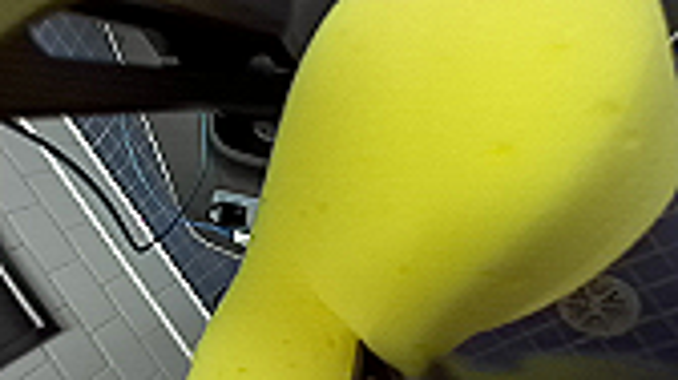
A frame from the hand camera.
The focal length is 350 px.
Work out how far the point at 211,276 is from the camera's viewpoint.
[A] 58 centimetres
[B] 154 centimetres
[C] 95 centimetres
[D] 251 centimetres
C
Work out how far the point at 195,183 is from the camera's viewpoint.
[A] 90 centimetres
[B] 178 centimetres
[C] 23 centimetres
[D] 46 centimetres
D
Work out how far the point at 46,208 is from the camera's viewpoint.
[A] 22 centimetres
[B] 43 centimetres
[C] 87 centimetres
C
Work out how far the point at 179,252 is from the camera's viewpoint.
[A] 153 centimetres
[B] 96 centimetres
B
Work out how far the point at 240,179 is from the camera's viewpoint.
[A] 43 centimetres
[B] 72 centimetres
A
